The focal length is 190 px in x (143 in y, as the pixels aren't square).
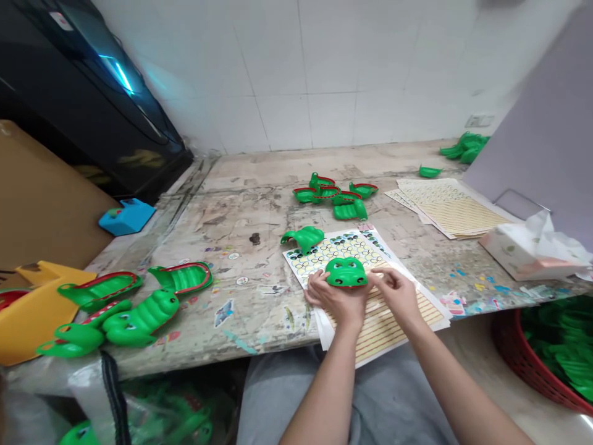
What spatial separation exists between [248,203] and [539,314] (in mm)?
1309

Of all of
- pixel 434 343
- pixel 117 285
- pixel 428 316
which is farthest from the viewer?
pixel 117 285

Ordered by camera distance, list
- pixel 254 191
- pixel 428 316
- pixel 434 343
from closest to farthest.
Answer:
pixel 434 343 → pixel 428 316 → pixel 254 191

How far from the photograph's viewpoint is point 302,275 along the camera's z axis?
0.44 m

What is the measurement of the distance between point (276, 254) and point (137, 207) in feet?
1.68

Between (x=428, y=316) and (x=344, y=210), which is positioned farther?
(x=344, y=210)

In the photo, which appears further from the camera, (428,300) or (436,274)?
(436,274)

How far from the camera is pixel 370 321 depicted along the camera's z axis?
33.3 centimetres

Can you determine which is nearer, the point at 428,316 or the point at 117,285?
the point at 428,316

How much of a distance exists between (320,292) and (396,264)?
0.667ft

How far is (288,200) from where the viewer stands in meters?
0.72

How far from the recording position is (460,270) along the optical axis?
15.27 inches

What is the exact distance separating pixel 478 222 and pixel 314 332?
589mm

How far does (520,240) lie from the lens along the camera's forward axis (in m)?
0.34

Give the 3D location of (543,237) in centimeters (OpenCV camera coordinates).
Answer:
(46.7, 3.8, 29.5)

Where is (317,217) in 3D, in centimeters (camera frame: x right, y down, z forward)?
(7.1, -2.1, 61.5)

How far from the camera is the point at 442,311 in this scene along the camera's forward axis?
1.049 feet

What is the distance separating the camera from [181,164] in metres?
1.07

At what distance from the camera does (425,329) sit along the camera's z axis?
0.25 m

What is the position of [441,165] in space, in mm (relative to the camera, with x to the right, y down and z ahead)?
(692, -361, 831)

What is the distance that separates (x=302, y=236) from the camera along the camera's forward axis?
18.62 inches

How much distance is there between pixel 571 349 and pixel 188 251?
136.4cm

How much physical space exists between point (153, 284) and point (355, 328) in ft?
1.51
